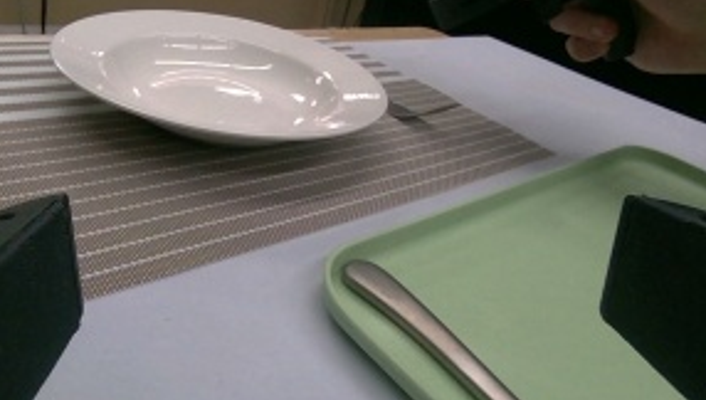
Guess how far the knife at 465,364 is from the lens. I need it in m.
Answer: 0.206
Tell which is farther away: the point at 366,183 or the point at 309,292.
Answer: point at 366,183
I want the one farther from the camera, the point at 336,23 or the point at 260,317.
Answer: point at 336,23
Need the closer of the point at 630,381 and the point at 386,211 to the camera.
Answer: point at 630,381
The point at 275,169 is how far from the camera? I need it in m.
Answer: 0.312
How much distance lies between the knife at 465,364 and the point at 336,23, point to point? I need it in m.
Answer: 2.104
